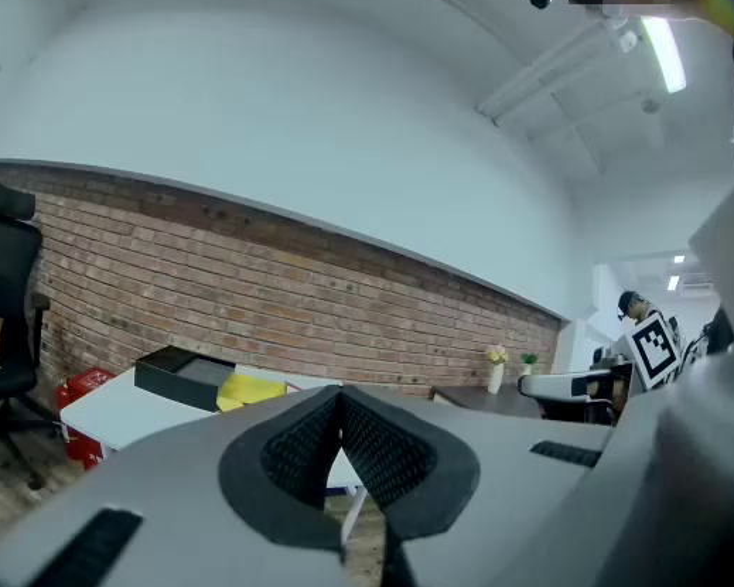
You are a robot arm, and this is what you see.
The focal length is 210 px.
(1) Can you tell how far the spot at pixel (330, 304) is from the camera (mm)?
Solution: About 963 mm.
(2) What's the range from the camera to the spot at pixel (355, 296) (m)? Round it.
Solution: About 1.01 m.
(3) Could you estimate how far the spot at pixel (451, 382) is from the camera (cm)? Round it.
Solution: About 129 cm.
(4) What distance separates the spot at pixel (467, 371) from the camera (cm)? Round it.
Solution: About 135 cm.
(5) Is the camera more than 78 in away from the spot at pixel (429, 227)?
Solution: No.
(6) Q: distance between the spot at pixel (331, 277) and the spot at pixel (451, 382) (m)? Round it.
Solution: About 1.01 m.
